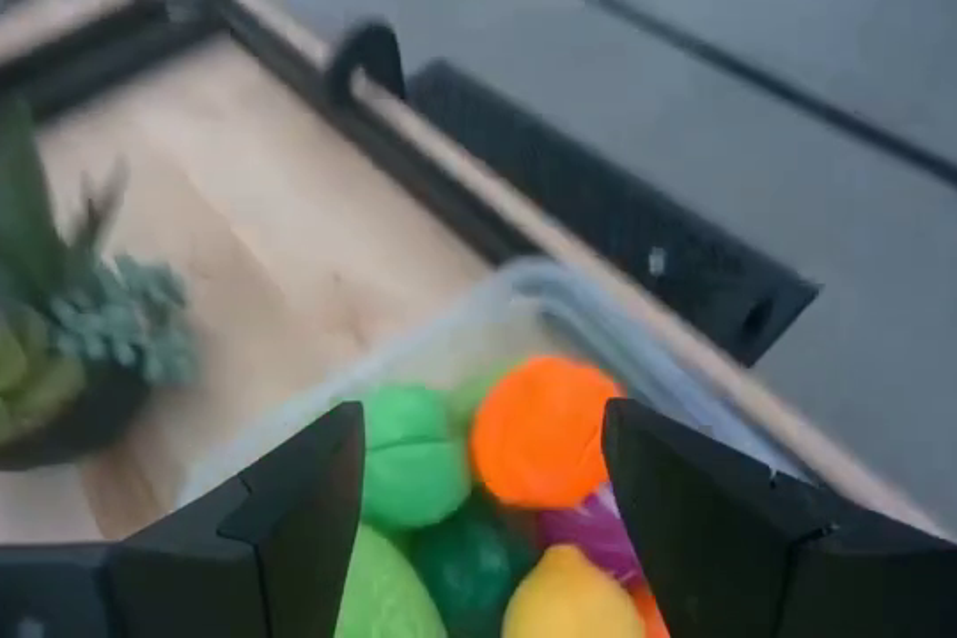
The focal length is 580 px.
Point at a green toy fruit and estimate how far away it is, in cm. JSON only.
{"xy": [419, 477], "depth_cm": 18.0}
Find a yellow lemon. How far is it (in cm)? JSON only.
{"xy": [573, 603], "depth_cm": 16.6}
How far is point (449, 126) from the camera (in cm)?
77.6
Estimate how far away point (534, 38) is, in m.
1.815
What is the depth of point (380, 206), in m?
0.343
